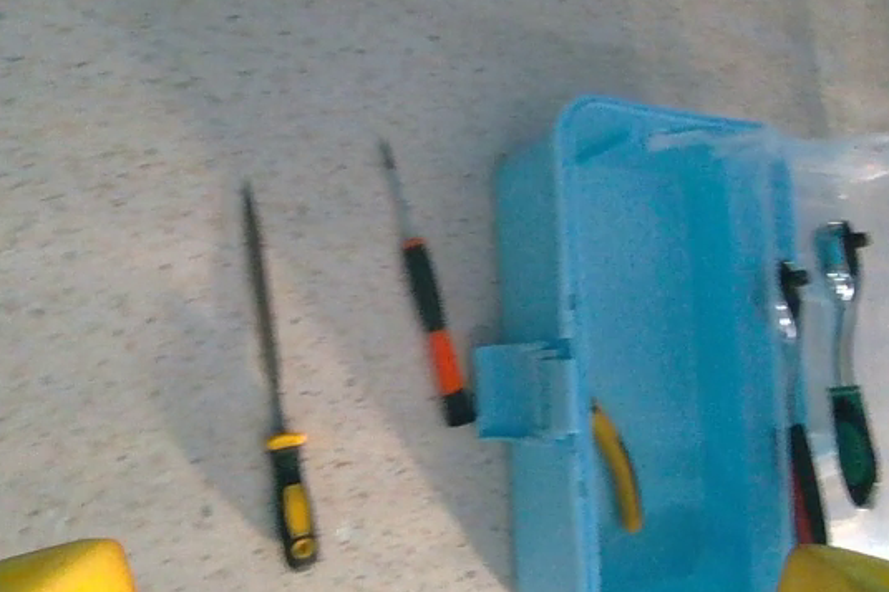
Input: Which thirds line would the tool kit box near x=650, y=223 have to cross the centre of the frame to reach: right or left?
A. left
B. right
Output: A.
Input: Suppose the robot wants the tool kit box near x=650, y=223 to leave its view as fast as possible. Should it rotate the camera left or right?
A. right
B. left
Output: B.
